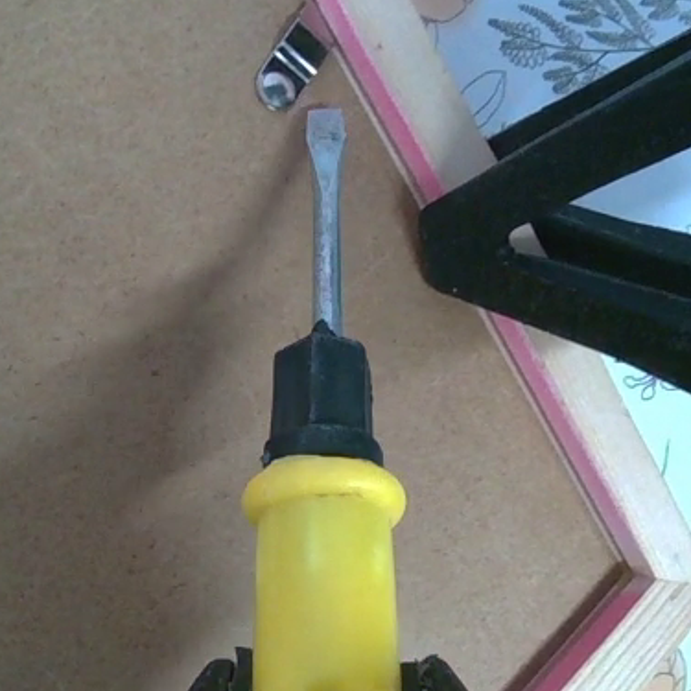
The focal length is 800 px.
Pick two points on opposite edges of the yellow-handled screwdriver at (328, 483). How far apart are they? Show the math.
Physical size ≈ 1.7 cm
Edge pixels: (249, 483), (398, 483)
Size in pixels = 398 − 249 = 149 px
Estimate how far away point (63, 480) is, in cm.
11.5
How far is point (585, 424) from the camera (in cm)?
15.5
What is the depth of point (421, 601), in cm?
14.3
